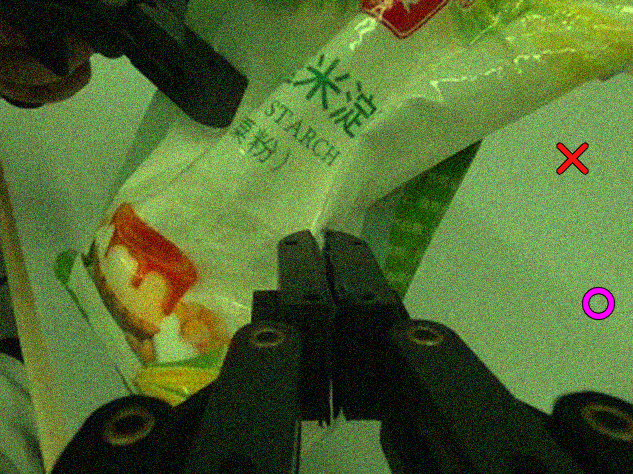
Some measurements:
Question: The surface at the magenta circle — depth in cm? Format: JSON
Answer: {"answer_cm": 25}

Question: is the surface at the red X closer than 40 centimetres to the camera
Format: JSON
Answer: {"answer": true}

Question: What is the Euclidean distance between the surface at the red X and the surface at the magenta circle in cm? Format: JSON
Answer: {"answer_cm": 13}

